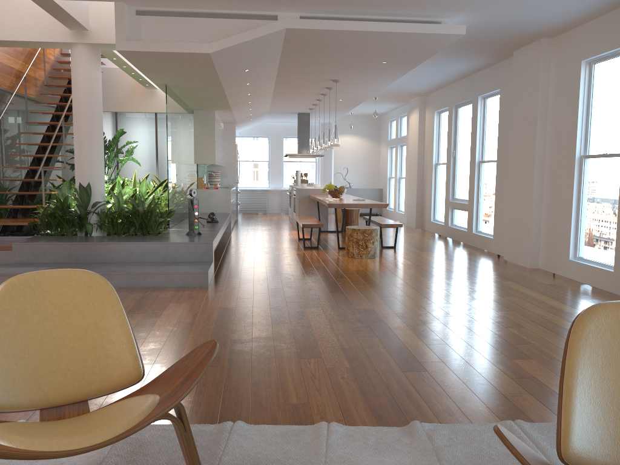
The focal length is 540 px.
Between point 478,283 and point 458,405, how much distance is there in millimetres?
3137

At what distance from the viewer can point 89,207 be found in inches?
249

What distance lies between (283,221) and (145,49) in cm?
758

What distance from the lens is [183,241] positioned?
591cm

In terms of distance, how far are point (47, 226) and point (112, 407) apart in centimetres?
518

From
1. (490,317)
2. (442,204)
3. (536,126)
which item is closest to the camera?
(490,317)

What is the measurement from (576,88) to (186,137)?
585 centimetres

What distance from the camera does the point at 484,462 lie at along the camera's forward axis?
2.11 m

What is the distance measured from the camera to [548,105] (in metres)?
6.33

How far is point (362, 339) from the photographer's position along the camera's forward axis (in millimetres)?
3669

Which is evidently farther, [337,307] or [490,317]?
[337,307]

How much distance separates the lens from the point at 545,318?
13.9 ft

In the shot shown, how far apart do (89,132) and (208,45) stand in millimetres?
2013

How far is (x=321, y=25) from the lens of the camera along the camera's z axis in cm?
524

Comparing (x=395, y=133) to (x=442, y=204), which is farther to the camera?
(x=395, y=133)

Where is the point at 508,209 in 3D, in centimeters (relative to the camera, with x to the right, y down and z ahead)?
(261, -30, 707)

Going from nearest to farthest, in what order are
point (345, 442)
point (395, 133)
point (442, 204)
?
point (345, 442) < point (442, 204) < point (395, 133)

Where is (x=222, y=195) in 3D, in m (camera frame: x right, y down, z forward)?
(-1.65, -0.69, 10.10)

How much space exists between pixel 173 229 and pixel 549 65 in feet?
16.6

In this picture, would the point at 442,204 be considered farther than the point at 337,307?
Yes

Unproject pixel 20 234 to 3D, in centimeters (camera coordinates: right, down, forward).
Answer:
(-354, 2, 657)

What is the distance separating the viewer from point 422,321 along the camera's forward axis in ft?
13.6

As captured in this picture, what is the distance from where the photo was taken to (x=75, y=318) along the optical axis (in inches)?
81.5
